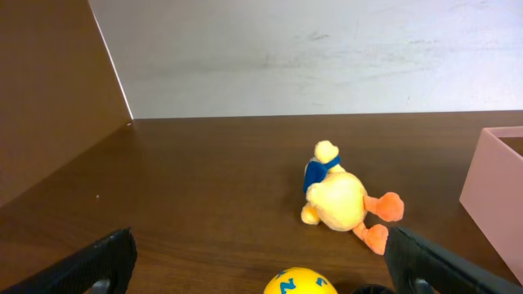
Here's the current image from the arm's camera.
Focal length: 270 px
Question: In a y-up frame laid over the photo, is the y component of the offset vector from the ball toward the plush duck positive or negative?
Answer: positive

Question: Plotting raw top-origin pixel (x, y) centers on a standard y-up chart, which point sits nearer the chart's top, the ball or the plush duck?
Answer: the ball

